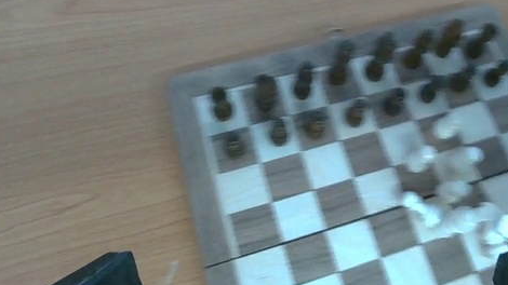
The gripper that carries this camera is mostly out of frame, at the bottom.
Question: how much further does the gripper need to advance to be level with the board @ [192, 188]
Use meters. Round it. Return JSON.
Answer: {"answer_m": 0.18}

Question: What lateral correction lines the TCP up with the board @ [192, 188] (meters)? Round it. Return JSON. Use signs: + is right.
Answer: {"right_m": -0.09}

